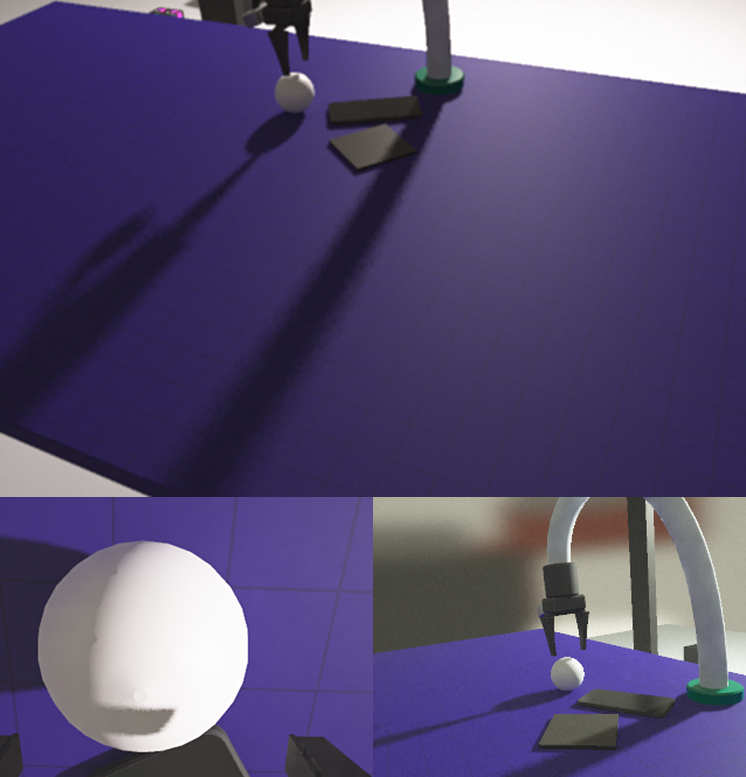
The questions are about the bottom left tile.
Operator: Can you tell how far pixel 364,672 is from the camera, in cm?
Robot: 17.2 centimeters, roughly.
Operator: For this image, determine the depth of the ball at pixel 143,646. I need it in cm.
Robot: Somewhere near 9.0 centimeters.
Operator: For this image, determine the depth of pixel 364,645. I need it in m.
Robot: Roughly 0.167 meters.
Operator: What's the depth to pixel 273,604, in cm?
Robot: Estimated at 15.8 centimeters.
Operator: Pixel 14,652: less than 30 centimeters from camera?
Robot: Yes.
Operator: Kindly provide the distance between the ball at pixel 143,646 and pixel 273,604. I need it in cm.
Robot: About 8.3 centimeters apart.
